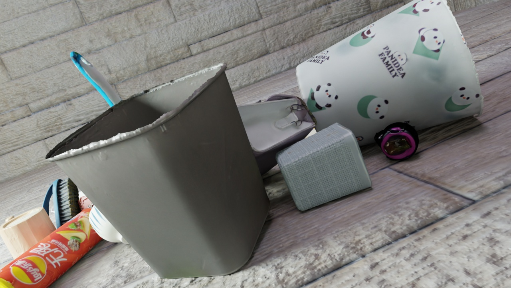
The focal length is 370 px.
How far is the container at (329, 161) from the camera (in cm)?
54.8
